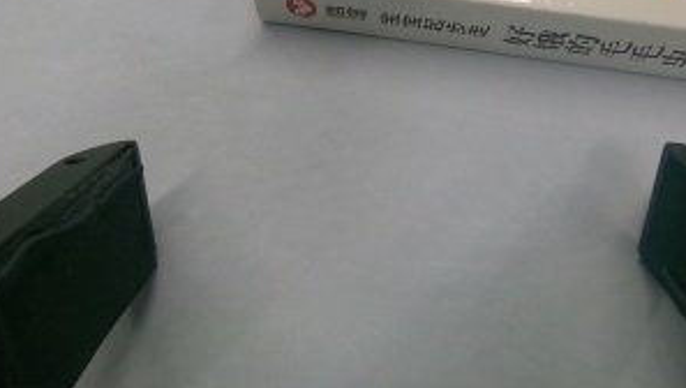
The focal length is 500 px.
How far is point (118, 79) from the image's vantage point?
108mm

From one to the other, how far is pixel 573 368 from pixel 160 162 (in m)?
0.085

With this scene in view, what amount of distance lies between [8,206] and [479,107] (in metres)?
0.083

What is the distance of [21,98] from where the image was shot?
4.19 inches

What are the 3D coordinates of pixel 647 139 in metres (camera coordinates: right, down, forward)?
(0.063, -0.011, 0.100)

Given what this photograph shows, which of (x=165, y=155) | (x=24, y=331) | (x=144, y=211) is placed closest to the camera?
(x=24, y=331)

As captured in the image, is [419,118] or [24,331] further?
[419,118]

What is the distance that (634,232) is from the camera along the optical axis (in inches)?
3.67

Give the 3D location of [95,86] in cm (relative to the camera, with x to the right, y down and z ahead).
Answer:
(-5.3, -2.3, 10.7)

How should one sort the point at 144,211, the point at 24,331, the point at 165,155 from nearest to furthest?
1. the point at 24,331
2. the point at 144,211
3. the point at 165,155

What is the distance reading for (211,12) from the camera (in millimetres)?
114

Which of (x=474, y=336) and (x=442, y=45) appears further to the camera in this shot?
(x=442, y=45)

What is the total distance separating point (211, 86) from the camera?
4.21 inches

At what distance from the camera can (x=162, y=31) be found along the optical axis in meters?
0.112

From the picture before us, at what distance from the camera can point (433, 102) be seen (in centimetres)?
10.4

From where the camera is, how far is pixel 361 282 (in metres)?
0.091

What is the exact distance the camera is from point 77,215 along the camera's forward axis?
64mm

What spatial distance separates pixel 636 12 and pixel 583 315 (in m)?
0.059

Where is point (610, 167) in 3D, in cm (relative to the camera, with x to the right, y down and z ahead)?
(5.4, -0.5, 9.8)

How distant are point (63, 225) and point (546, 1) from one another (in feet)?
0.296

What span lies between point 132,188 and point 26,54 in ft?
0.196

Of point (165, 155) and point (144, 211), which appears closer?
point (144, 211)
